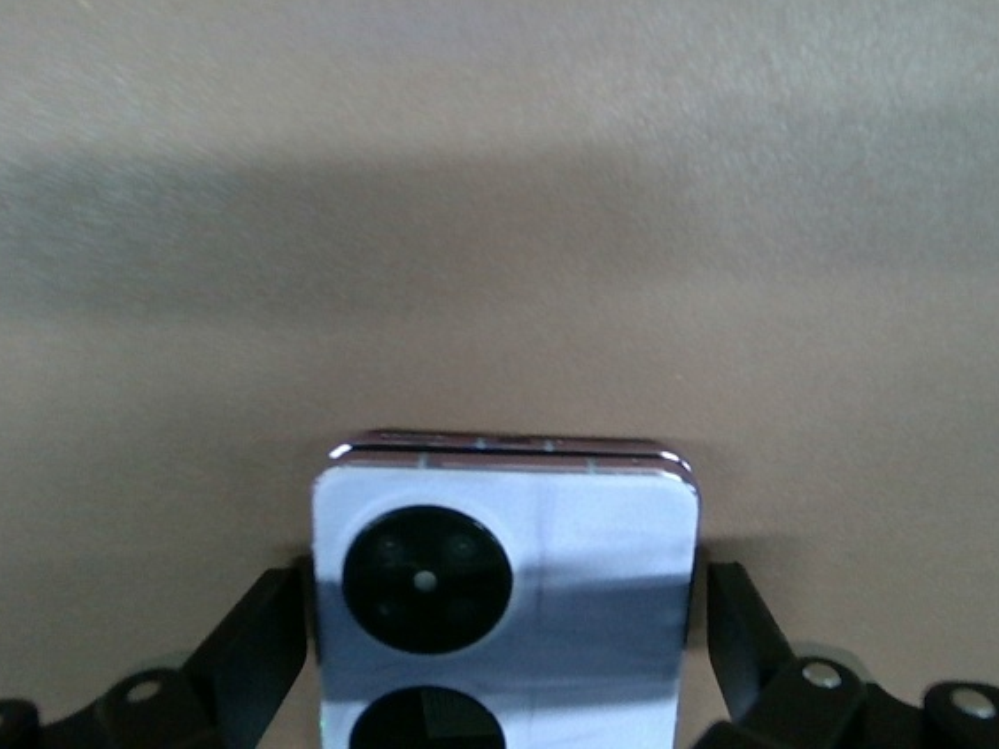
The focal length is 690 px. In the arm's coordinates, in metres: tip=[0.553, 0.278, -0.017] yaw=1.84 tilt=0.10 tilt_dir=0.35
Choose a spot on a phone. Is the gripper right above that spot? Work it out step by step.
Phone: pixel (505, 576)
Going straight down, the gripper lands at: (506, 576)
Offset right in the image ≈ 0.001 m
Offset up in the image ≈ 0.019 m
Image right, in the arm's axes = (cos(yaw), sin(yaw)) = (cos(1.84), sin(1.84)) = (-0.266, 0.964)
Image up, in the arm's axes = (-sin(yaw), cos(yaw)) = (-0.964, -0.266)
Move = offset right × image right + offset up × image up = 0.001 × (-0.266, 0.964) + 0.019 × (-0.964, -0.266) = (-0.019, -0.004) m
Goal = tip + move = (0.553, 0.278) + (-0.019, -0.004) = (0.534, 0.274) m
Distance to move = √((-0.019)² + (-0.004)²) = 0.019 m
Lined up (within 0.02 m)? 0.019 < 0.02, so yes
